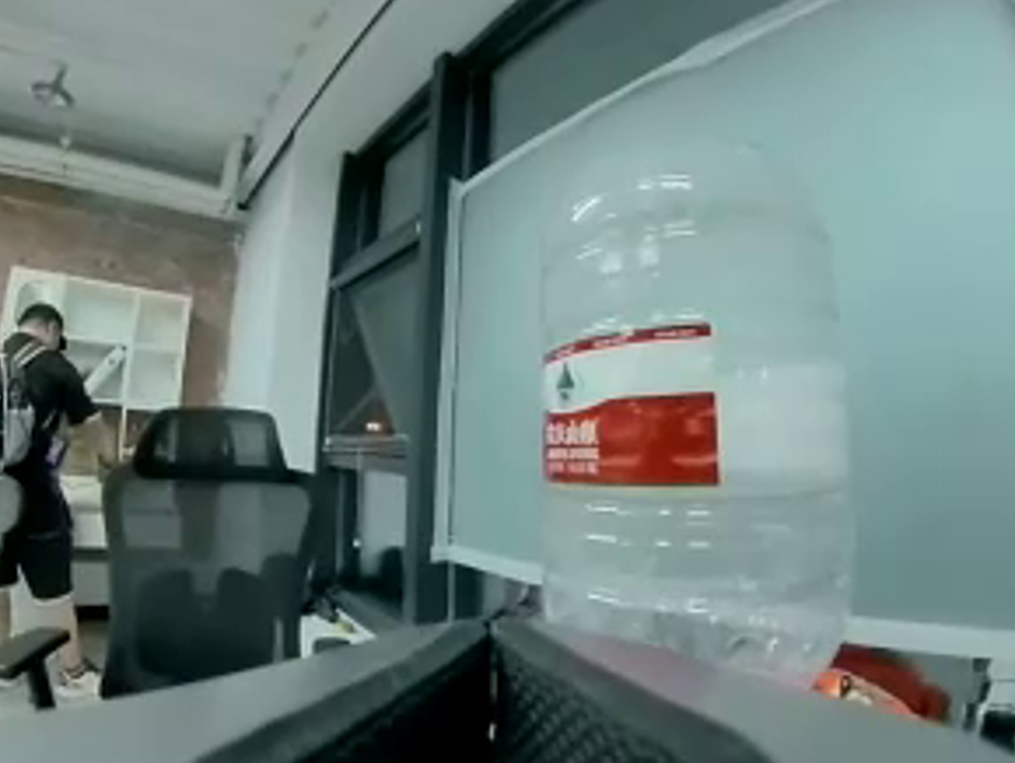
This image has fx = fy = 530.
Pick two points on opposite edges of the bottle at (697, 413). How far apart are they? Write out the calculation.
Real size ≈ 20.8 cm
Opposite edges: (544, 413), (845, 413)
Size in pixels = 845 - 544 = 301 px
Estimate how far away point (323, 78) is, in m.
2.046
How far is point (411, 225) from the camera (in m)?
1.875
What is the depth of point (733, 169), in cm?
33.8
